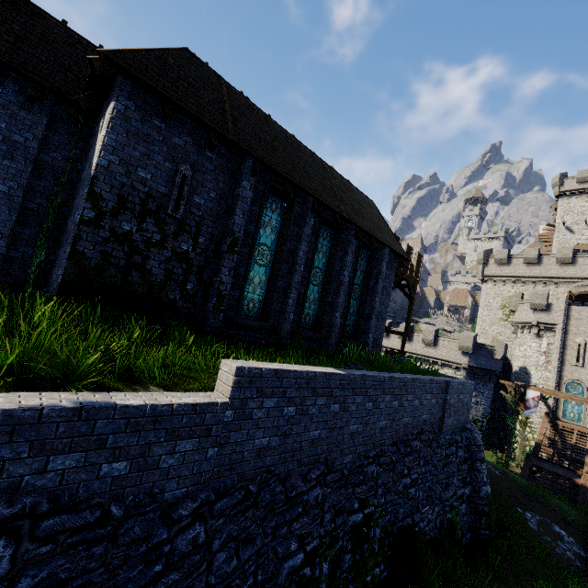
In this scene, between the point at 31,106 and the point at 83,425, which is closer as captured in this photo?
the point at 83,425

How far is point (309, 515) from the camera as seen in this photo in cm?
628

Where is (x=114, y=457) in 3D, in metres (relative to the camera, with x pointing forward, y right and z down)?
(3.83, -2.34, 2.14)

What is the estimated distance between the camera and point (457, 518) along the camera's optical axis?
11430mm

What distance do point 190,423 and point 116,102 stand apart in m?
7.98

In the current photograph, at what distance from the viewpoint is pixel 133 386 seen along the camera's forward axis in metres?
4.86

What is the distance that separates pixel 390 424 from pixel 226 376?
19.8 ft

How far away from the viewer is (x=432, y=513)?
33.5 ft

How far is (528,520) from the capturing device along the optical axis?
14.3m

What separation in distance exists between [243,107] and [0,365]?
10767mm

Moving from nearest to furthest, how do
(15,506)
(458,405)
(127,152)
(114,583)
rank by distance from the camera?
(15,506) → (114,583) → (127,152) → (458,405)

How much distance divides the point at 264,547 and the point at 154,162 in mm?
9350

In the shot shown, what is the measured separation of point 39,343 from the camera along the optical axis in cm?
449

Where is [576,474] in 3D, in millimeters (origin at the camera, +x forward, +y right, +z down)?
(21391, 20555, 13135)

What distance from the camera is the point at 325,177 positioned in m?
13.8

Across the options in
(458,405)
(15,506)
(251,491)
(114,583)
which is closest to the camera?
(15,506)

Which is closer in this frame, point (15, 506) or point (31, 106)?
point (15, 506)

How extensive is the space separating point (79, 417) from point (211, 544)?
304 centimetres

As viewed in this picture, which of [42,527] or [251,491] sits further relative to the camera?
[251,491]

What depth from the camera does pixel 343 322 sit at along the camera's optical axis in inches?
553

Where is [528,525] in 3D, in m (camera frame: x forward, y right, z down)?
(13.95, 11.14, 10.97)

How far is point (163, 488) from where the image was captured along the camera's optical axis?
4.30 m

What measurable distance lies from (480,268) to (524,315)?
28.9ft
